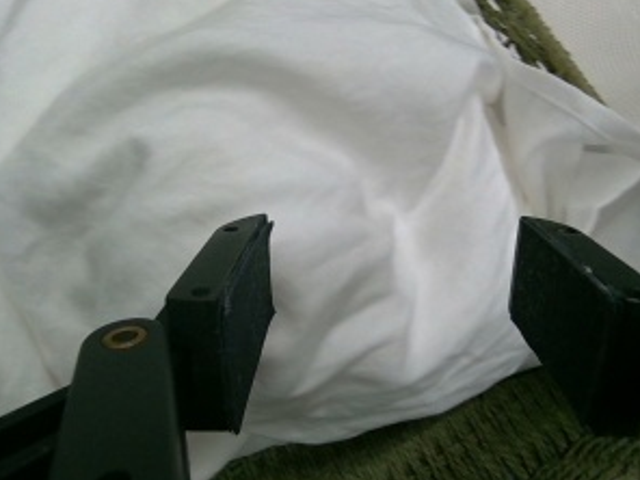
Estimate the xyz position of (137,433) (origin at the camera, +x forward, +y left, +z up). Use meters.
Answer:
(0.055, 0.021, -0.023)

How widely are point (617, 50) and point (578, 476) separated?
31.2 cm

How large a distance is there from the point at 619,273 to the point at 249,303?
66 millimetres

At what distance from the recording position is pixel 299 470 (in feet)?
0.716

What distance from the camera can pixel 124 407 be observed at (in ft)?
0.194

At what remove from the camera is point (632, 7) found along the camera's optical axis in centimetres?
36.3

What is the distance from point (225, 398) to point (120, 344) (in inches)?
0.75

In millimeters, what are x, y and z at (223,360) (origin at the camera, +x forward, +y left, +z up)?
(77, 16, -20)

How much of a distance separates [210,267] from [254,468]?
6.59 inches

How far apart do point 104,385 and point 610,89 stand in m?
0.387

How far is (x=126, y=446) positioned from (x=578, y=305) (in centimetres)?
7.0

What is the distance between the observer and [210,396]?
0.256 ft

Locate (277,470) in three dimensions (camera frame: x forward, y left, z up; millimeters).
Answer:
(219, 19, -108)

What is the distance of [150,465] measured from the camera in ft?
0.168

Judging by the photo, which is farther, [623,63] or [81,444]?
[623,63]

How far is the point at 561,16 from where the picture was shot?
352 millimetres

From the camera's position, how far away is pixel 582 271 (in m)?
0.076

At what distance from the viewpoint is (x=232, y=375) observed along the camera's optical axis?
80 millimetres

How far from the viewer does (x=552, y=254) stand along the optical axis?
8.5cm

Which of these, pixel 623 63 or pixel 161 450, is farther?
pixel 623 63

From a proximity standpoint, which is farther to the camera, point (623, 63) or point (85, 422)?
point (623, 63)
